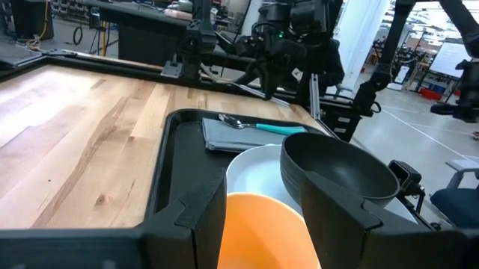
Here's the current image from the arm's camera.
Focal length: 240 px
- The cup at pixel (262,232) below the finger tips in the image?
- yes
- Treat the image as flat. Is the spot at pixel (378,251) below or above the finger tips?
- below
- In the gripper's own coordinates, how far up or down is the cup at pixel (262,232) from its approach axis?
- down by 100 mm
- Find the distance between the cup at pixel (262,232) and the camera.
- 217 mm
